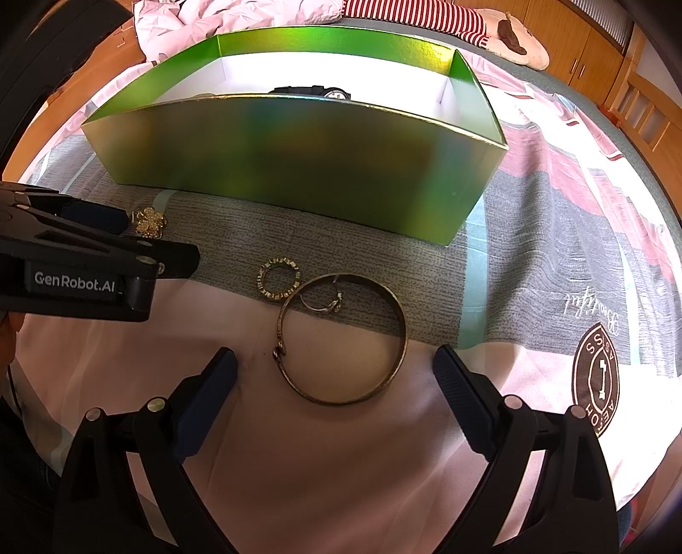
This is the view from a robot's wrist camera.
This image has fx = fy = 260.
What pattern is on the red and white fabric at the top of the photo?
stripes
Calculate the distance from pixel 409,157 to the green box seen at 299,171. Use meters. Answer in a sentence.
I get 0.053 m.
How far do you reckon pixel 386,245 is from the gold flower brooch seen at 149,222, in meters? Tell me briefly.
approx 0.145 m
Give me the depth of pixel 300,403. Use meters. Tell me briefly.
About 0.103 m.
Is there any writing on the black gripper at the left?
Yes, it has white lettering that reads GenRobot.AI.
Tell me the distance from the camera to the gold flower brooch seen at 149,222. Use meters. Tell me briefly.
0.131 m or so.
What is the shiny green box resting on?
a bed's fabric cover
